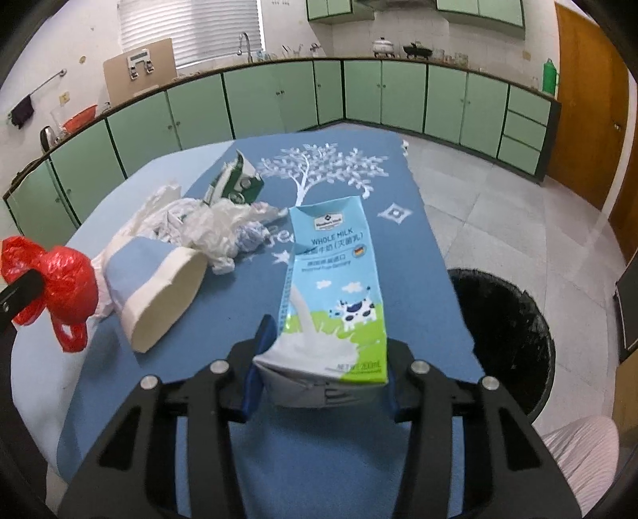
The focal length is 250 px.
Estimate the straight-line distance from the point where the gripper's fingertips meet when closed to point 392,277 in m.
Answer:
0.065

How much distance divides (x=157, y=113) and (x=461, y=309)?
5.937ft

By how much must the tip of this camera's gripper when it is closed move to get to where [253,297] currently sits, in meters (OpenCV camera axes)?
(-0.048, -0.012, 0.033)

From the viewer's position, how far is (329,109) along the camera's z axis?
7.021ft

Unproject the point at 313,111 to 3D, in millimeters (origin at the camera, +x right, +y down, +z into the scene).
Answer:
(-71, -1418, 2006)

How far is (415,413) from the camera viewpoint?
0.201 feet

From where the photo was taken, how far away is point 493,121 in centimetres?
134.2

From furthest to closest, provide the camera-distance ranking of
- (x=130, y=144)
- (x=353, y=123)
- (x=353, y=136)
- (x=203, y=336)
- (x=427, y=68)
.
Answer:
(x=353, y=123), (x=427, y=68), (x=130, y=144), (x=353, y=136), (x=203, y=336)

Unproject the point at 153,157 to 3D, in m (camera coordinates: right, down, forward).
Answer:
(-1.097, -0.677, 1.218)

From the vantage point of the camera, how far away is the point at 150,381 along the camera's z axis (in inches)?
2.39

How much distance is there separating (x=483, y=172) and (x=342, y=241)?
72.89 inches

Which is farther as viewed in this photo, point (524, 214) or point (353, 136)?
point (524, 214)

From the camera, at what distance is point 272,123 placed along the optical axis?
176.8cm

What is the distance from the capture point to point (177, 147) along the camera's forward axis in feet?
4.297

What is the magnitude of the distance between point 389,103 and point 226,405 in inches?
98.46

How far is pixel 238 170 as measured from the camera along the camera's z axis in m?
0.205

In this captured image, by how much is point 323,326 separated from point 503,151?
220.1 cm

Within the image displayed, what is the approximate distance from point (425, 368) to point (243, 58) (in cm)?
241.6

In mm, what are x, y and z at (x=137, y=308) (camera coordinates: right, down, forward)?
(-113, 29, 118)

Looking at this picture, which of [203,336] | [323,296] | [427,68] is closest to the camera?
[323,296]

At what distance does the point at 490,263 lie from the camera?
0.819m

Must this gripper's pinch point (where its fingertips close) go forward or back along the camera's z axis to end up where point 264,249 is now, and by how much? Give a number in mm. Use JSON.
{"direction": "forward", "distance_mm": 67}

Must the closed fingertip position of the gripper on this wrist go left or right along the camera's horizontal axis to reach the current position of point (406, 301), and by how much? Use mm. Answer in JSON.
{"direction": "right", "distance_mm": 55}

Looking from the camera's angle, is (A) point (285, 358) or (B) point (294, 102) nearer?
(A) point (285, 358)

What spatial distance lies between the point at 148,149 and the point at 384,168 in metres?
1.590

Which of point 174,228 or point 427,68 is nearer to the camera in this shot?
point 174,228

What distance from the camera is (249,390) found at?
0.230 ft
